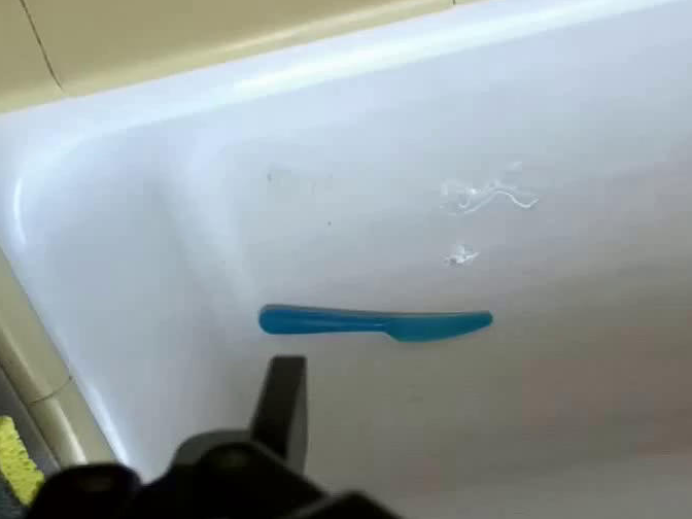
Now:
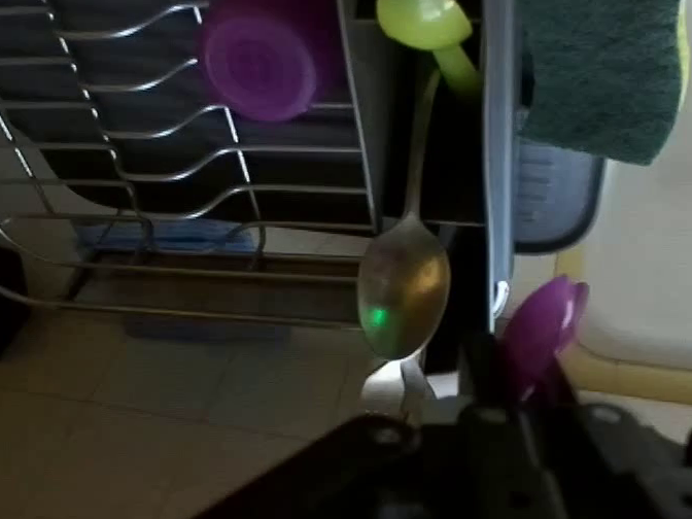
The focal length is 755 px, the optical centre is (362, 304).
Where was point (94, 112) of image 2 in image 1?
out of view
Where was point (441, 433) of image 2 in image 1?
on the gripper
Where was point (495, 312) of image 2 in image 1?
out of view
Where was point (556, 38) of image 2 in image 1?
out of view
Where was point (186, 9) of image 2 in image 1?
out of view
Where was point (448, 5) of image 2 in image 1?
out of view
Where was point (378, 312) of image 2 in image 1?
out of view
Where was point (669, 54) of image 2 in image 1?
out of view
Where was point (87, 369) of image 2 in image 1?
out of view
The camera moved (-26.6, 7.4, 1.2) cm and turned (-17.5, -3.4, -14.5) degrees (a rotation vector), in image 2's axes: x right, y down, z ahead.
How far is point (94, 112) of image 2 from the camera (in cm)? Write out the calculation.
Match in image 1: out of view, so can't triangulate
Estimated depth ~ 46.4 cm
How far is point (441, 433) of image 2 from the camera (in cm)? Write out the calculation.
Match in image 1: it moves with the camera, so can't triangulate
Estimated depth ~ 13.0 cm
